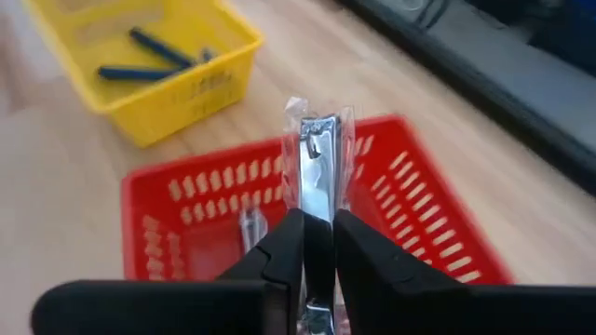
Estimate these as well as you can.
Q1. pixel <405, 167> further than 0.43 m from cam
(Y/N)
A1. N.

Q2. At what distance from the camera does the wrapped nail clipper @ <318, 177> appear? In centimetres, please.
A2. 10.5 cm.

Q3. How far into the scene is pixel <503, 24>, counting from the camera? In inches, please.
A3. 73.4 in.

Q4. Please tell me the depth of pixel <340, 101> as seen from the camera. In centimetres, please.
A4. 25.7 cm.

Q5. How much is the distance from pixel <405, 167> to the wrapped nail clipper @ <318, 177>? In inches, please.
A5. 3.5 in.

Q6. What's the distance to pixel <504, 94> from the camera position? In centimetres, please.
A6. 25.7 cm.

